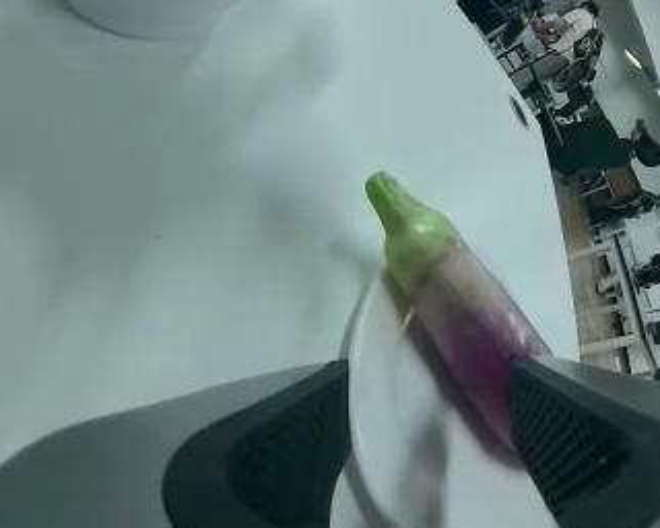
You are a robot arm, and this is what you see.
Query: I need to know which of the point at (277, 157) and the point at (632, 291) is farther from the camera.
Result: The point at (632, 291).
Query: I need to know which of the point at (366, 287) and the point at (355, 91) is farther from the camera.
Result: The point at (355, 91).
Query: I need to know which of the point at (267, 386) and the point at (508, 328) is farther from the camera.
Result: The point at (508, 328).
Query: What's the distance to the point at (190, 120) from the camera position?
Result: 0.108 metres.
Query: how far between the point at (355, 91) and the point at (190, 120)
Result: 0.100 metres.
